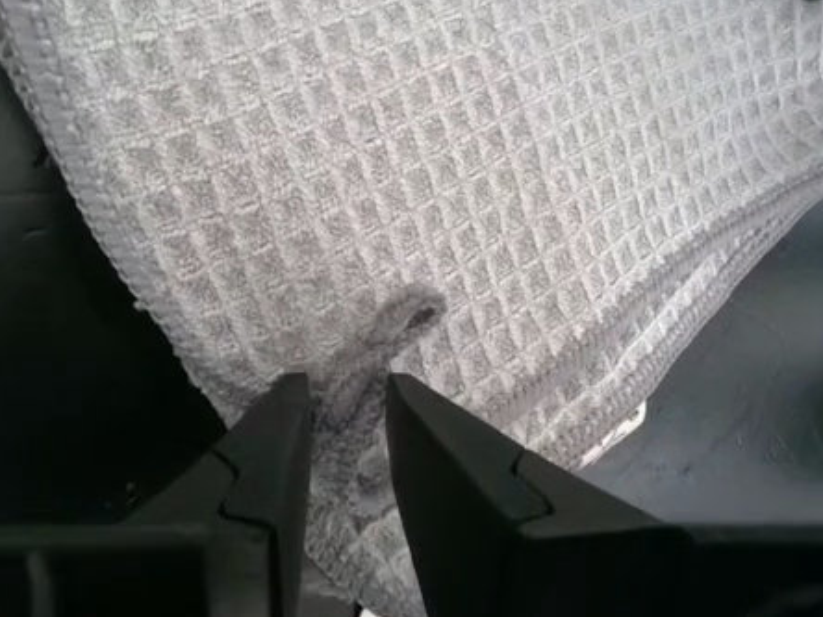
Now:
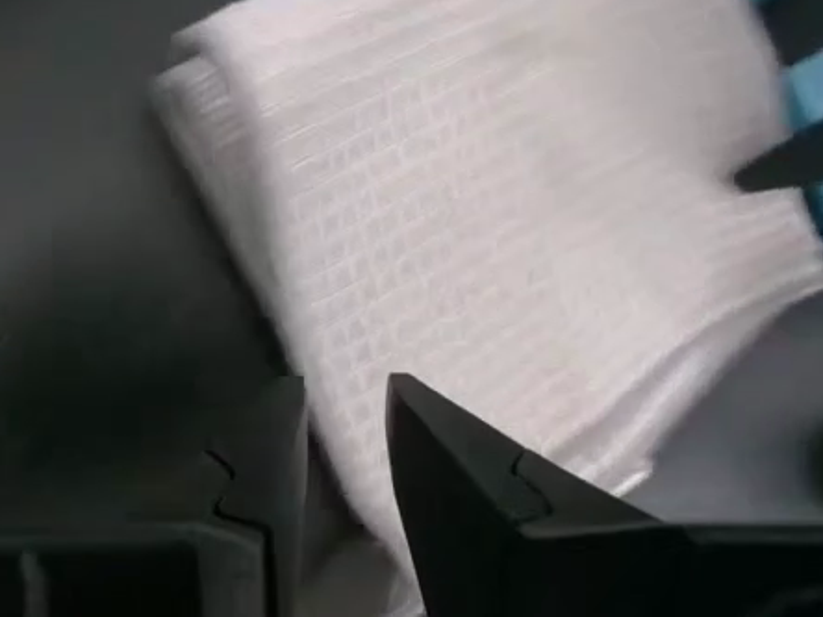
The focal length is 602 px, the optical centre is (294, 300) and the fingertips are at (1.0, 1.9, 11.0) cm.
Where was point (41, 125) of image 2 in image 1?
out of view
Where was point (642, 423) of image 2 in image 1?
[641, 337]
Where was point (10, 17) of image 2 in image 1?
out of view
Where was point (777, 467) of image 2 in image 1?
[796, 413]
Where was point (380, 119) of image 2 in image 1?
out of view
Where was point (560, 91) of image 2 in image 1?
out of view
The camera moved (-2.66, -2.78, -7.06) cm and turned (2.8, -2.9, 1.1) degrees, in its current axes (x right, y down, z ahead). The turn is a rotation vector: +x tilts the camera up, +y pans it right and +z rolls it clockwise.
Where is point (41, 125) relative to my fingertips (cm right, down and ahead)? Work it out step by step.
In image 1: out of view, so can't triangulate
Depth: about 14.0 cm
Right of the camera = (x - centre x) * depth / focal length = (41 - 294) * 14.0 / 602 = -5.9 cm
Down from the camera = (y - centre y) * depth / focal length = (125 - 300) * 14.0 / 602 = -4.1 cm
Offset = (right, down, depth) - fingertips = (-5.9, -4.1, 14.0) - (1.0, 1.9, 11.0) = (-6.9, -6.0, 3.0) cm
Between the fingers? no
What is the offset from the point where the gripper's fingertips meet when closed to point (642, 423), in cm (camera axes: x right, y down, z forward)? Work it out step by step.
In image 1: (641, 337)
Lens distortion: small
Without the rotation = (641, 337) rotated by (-2.8, 2.9, -1.1) degrees = (685, 361)
Parallax in y = 361 - 423 = -62 px
Pixels from centre = 361 - 300 = 61 px
Depth = (focal length * move down - pixels from centre * move ahead) / parallax = (602 * (-2.78) - 61 * (-7.06)) / (-62) = (-1673.56 - (-430.66)) / (-62) = -1242.9 / (-62) = 20.0 cm
Right of the camera = (x - centre x) * depth / focal length = (642 - 294) * 20.0 / 602 = 11.6 cm
Down from the camera = (y - centre y) * depth / focal length = (423 - 300) * 20.0 / 602 = 4.1 cm
Offset = (right, down, depth) - fingertips = (11.6, 4.1, 20.0) - (1.0, 1.9, 11.0) = (10.6, 2.2, 9.0) cm
Between the fingers? no
